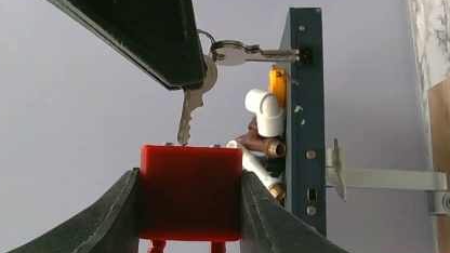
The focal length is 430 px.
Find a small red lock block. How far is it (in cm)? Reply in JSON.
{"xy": [189, 184], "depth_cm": 13.5}
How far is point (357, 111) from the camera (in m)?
0.862
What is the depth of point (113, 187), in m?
0.125
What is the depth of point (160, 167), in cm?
13.6
